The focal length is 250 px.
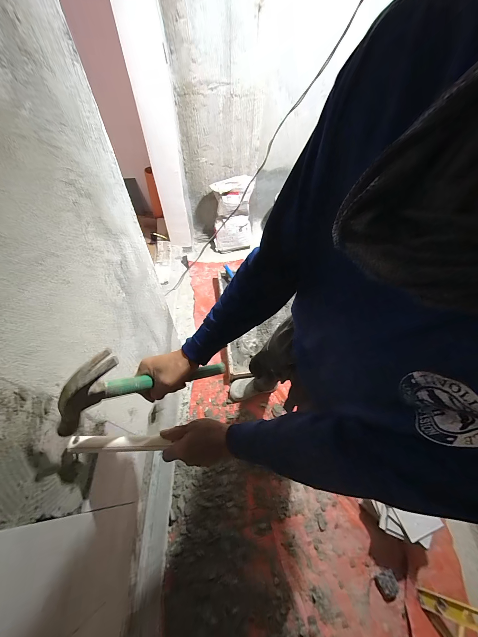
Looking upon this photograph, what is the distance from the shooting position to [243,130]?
1531 mm

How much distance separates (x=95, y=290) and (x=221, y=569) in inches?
47.02

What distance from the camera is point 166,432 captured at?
43.8 centimetres

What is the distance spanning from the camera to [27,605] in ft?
1.01

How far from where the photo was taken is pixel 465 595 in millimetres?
954

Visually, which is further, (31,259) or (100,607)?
(100,607)

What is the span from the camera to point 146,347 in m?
0.81

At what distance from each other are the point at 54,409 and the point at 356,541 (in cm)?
133.5

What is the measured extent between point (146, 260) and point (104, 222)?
0.930 feet

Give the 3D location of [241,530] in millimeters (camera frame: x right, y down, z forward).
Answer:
(11, 912, 1074)

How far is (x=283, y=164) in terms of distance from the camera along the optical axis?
1.88 meters

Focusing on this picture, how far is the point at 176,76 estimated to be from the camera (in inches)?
52.24

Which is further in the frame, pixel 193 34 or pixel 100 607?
pixel 193 34

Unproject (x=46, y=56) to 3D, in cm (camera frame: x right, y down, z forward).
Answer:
(-29.3, -39.9, 38.0)

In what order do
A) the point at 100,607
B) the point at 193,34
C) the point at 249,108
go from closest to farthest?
the point at 100,607
the point at 193,34
the point at 249,108

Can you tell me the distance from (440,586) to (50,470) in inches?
58.69

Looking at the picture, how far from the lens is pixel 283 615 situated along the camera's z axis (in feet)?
3.06

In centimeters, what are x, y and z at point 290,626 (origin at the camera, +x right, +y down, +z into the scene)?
(18.8, 113.5, 92.0)

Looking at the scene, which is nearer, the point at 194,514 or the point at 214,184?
the point at 194,514

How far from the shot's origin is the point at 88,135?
19.25 inches

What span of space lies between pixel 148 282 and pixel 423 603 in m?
1.57

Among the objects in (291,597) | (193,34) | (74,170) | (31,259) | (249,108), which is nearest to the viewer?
(31,259)

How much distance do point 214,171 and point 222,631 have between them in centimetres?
231.0
